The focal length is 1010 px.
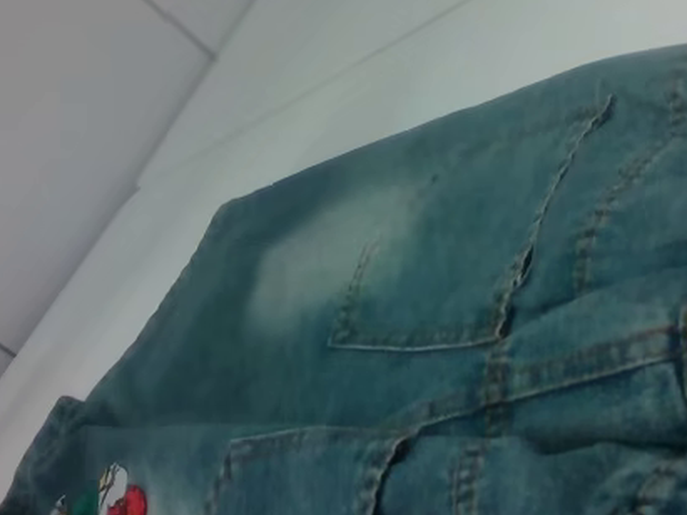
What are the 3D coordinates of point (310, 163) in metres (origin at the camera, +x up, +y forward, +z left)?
(0.063, 0.671, 0.022)

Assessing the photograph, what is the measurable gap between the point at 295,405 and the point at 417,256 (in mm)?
88

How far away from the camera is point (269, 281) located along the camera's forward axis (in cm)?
58.3

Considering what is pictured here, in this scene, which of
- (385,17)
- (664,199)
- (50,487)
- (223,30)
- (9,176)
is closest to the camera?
(664,199)

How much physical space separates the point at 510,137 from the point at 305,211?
181 mm

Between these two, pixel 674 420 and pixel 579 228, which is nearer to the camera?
pixel 674 420

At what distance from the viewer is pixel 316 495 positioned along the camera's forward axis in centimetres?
36.0

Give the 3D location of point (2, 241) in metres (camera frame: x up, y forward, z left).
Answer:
(0.015, 0.985, 0.323)

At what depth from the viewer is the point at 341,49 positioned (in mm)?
782

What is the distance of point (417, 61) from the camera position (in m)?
0.634

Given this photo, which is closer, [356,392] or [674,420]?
[674,420]

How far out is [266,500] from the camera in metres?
0.384

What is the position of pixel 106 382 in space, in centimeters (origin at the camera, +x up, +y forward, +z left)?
(-8.2, 67.6, 15.6)

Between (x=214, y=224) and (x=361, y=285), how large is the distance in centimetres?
25.6

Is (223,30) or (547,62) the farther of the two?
(223,30)

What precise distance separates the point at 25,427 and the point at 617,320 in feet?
1.929

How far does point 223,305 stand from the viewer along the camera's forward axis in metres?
0.618

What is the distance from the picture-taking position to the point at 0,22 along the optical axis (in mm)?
1009

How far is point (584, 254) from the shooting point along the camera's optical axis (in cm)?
35.4

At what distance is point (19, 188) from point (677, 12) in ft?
2.405

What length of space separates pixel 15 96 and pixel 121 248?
209 mm

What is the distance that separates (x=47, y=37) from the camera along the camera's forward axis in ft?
3.389

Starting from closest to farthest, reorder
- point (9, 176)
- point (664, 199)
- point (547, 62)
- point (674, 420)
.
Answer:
point (674, 420) < point (664, 199) < point (547, 62) < point (9, 176)
